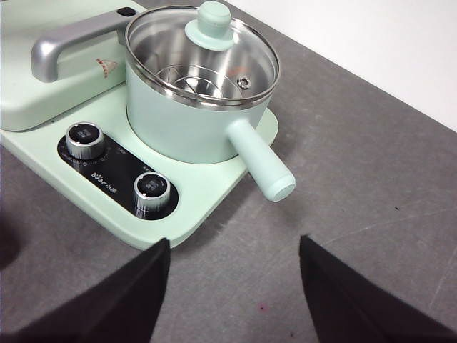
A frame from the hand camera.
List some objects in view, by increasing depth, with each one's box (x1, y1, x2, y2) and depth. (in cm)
1. mint green electric cooker: [0, 0, 295, 249], 32.3 cm
2. mint green pot: [126, 1, 296, 202], 34.3 cm

